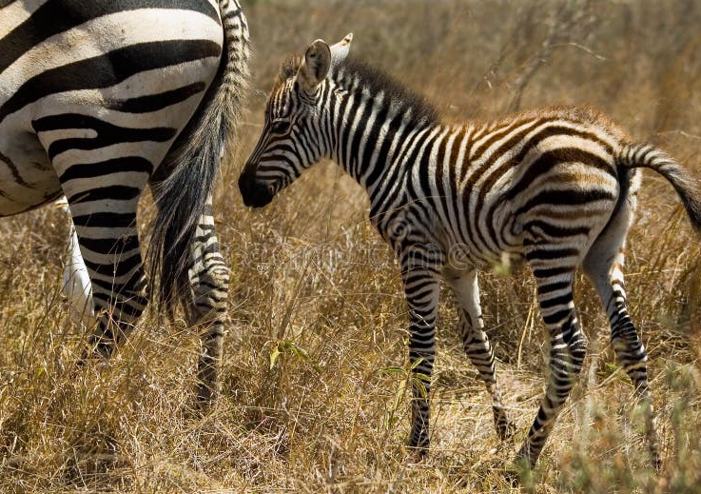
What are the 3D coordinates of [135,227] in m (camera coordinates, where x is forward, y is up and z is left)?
(8.10, 0.08, 0.95)

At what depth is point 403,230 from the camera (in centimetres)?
860

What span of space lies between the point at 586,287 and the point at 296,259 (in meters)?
1.68

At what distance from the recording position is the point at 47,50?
751 centimetres

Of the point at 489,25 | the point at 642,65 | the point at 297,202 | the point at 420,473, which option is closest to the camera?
the point at 420,473

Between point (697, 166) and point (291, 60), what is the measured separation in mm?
3955

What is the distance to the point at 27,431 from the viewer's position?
7.32 meters

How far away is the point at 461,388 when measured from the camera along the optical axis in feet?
32.5

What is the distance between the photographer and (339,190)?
1388 centimetres

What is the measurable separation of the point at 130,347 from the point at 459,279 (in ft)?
6.89

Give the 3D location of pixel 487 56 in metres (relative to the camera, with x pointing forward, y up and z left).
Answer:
(22.07, 2.28, -1.64)

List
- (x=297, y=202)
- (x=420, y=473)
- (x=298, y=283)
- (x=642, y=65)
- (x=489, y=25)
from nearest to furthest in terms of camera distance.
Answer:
1. (x=420, y=473)
2. (x=298, y=283)
3. (x=297, y=202)
4. (x=642, y=65)
5. (x=489, y=25)

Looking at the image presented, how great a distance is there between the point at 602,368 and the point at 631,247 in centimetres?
121

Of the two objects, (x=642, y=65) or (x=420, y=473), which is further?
(x=642, y=65)

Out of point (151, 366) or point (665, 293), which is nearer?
point (151, 366)

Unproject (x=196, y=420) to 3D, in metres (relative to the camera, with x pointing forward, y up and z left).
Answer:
(8.03, -0.75, 0.67)

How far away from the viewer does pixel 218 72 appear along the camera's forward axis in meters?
8.53

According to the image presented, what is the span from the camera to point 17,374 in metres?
7.57

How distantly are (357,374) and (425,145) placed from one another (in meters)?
1.37

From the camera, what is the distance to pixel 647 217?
445 inches

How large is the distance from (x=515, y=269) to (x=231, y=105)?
2.30m

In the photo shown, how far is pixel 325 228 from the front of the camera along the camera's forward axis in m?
11.9
